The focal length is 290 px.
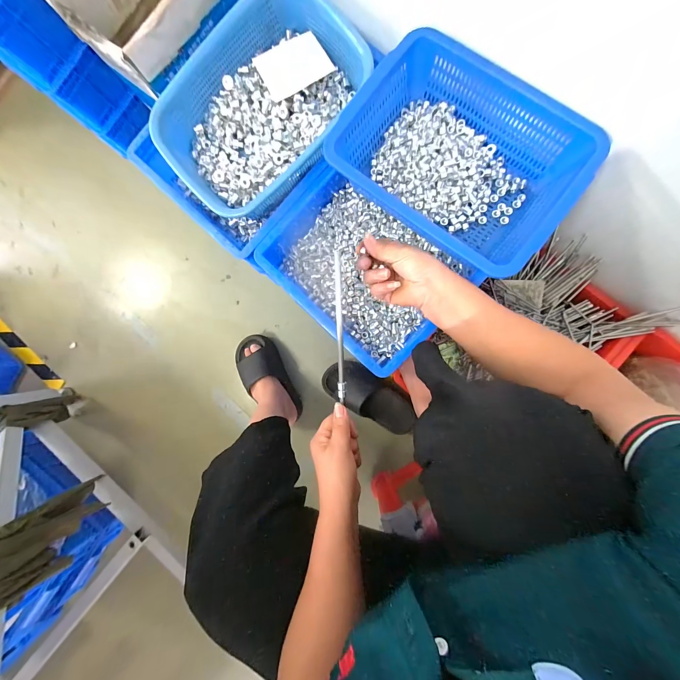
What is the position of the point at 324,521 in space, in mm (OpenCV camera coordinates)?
(-18, 212, 335)

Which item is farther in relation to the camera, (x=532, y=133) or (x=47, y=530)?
(x=47, y=530)

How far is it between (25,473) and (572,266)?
1272 millimetres

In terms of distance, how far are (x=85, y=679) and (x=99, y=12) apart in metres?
1.738

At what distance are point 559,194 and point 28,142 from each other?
1474 millimetres

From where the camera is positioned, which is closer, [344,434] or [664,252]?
[344,434]

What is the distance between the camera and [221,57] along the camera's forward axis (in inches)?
18.73

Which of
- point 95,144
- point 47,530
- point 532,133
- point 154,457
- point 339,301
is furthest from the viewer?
point 95,144

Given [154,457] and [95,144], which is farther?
[95,144]

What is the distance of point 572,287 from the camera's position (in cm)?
56.3

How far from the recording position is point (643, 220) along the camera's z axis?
1.431ft

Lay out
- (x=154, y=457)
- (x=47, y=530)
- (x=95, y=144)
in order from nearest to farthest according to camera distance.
(x=47, y=530), (x=154, y=457), (x=95, y=144)

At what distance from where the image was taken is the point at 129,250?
864mm

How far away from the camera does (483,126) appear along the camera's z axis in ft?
1.426

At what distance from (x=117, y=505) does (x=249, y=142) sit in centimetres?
85.4

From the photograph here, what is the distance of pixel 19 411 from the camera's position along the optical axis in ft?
2.334

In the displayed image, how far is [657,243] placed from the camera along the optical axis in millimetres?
446

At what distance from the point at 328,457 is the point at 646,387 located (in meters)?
0.742

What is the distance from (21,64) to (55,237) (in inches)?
21.81

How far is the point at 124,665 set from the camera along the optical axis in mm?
964

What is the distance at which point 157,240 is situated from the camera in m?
0.859

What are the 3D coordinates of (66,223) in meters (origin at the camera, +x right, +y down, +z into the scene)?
(-0.853, -0.364, 0.894)

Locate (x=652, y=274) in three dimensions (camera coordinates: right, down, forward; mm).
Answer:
(536, -112, 491)
